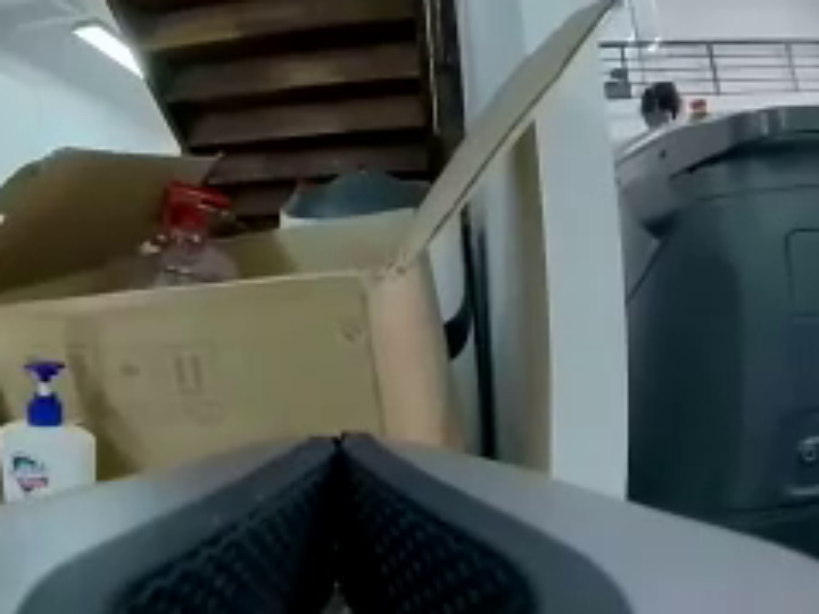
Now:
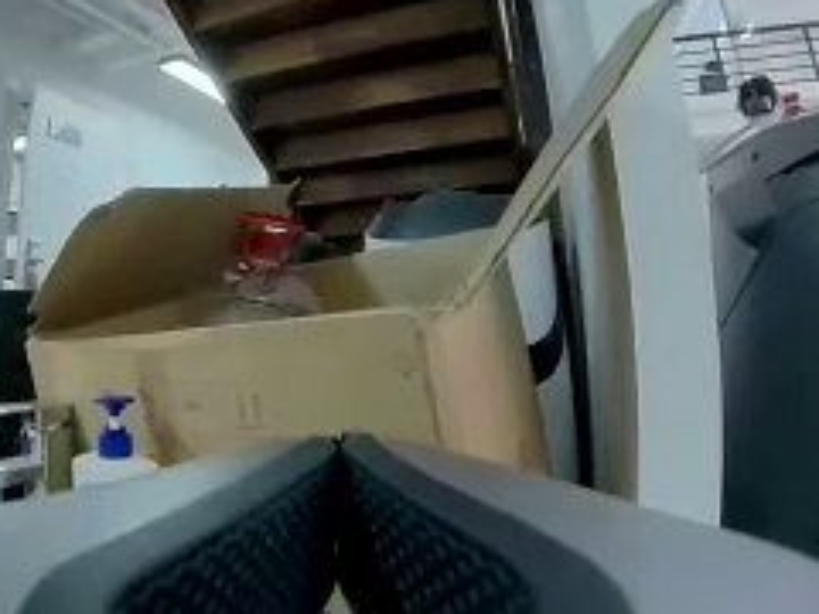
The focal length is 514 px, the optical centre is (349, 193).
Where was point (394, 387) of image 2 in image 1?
[338, 349]
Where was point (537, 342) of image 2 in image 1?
[451, 320]
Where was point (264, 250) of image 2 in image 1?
[185, 223]
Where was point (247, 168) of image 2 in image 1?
[160, 141]
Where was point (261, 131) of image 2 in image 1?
[175, 104]
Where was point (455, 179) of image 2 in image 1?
[370, 163]
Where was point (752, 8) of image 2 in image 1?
[661, 22]
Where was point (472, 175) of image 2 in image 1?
[386, 161]
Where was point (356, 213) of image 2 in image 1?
[267, 192]
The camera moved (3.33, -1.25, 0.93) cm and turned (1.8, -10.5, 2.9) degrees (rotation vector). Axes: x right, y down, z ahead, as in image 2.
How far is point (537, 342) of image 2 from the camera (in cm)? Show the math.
Match in image 1: (451, 320)
Lens distortion: too large to triangulate
Estimated depth ≈ 119.3 cm
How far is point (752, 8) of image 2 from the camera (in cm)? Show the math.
Match in image 1: (661, 22)
Lens distortion: too large to triangulate
Estimated depth ≈ 452.4 cm
